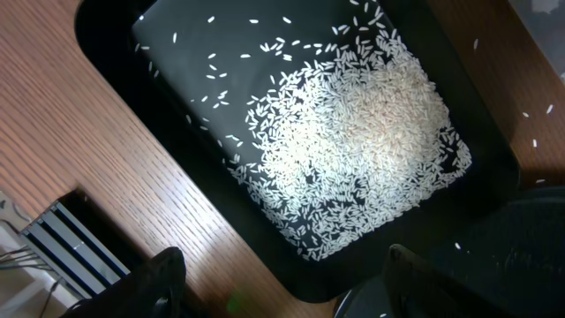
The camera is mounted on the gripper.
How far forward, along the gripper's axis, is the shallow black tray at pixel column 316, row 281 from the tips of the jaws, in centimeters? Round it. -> 11
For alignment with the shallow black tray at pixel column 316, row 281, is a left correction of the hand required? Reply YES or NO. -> NO
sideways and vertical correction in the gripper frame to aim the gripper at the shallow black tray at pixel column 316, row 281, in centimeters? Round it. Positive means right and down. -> (3, 13)
